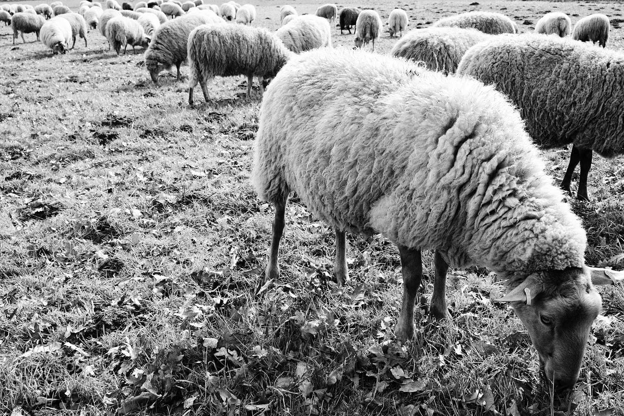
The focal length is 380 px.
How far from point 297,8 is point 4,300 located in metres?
40.7

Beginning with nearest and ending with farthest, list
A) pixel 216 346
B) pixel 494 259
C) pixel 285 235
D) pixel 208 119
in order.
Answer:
pixel 494 259 → pixel 216 346 → pixel 285 235 → pixel 208 119

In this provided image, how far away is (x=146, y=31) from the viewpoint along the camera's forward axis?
2014 cm

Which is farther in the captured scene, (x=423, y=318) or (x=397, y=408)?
(x=423, y=318)

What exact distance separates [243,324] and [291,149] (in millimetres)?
1392

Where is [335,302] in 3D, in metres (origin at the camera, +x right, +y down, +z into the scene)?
(0.19, 0.78, 3.14)

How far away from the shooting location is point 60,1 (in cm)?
4365

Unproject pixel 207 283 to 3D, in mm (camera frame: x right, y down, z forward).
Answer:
(-943, 686, 3464)

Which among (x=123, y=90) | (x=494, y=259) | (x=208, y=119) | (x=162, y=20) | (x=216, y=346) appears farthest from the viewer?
(x=162, y=20)

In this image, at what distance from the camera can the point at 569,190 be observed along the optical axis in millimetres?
4701

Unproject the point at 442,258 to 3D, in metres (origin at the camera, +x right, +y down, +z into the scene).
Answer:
(0.96, 0.37, 2.82)

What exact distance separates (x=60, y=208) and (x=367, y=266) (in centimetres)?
375

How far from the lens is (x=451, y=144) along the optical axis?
7.33ft

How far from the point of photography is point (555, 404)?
220 cm

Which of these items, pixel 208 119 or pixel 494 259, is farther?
pixel 208 119

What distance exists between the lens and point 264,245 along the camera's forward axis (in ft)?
13.2

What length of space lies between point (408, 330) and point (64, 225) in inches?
151

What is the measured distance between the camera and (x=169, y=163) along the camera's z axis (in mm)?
5850

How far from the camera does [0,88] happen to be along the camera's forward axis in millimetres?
10588

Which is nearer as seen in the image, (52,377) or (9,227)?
(52,377)

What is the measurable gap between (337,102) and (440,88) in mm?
689

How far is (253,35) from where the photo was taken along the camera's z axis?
9.78m

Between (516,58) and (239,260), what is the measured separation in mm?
4034
